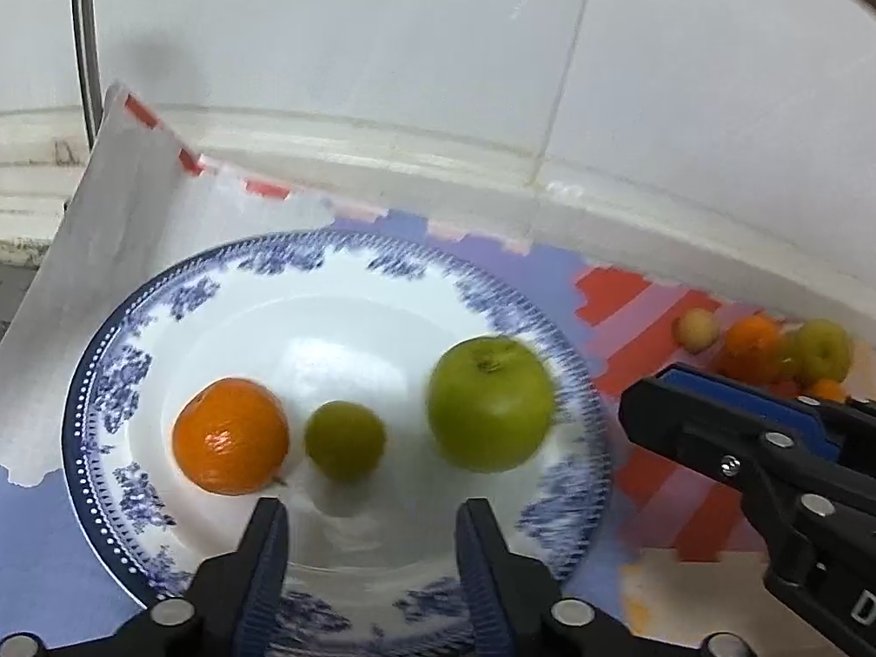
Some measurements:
1. Suppose the green apple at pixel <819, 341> and the green fruit at pixel <491, 396> swapped positions. From the camera's view, which side of the green apple would the green fruit at pixel <491, 396> sit on, right or left?
Right.
2. Would moving the green fruit at pixel <491, 396> a bit to the left, as the camera sees it, bring it sideways closer to the green apple?
No.
